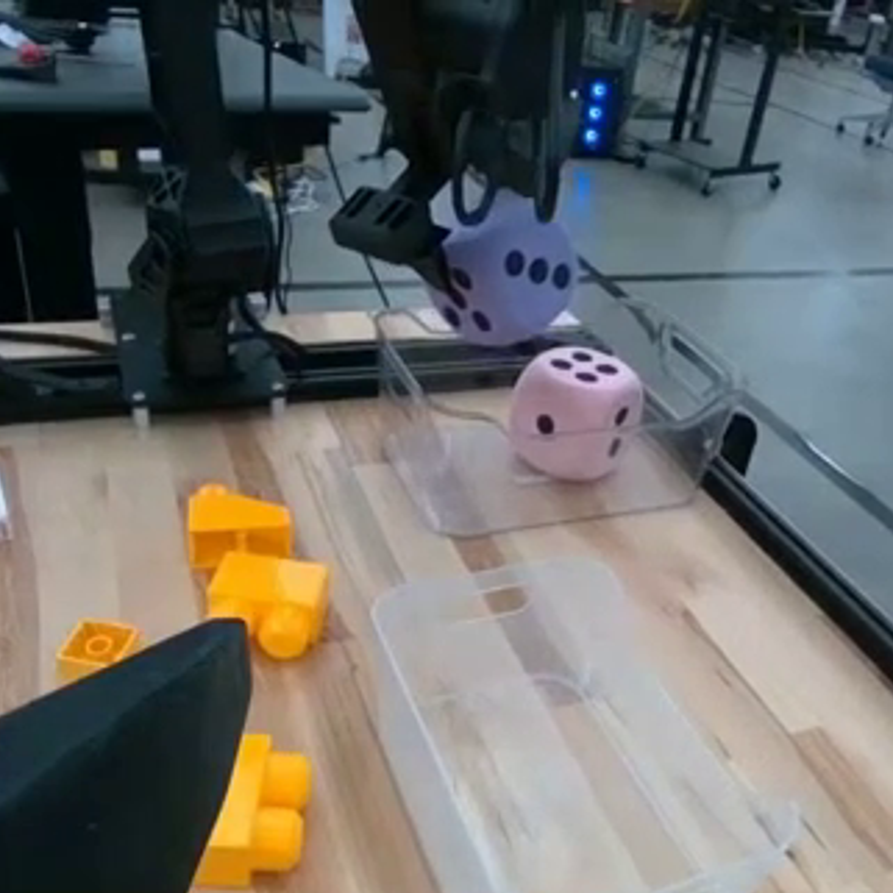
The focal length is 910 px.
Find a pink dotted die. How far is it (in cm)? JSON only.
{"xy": [577, 407], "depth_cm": 68.5}
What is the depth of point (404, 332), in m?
0.847
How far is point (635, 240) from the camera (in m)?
4.205
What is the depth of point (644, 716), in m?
0.526
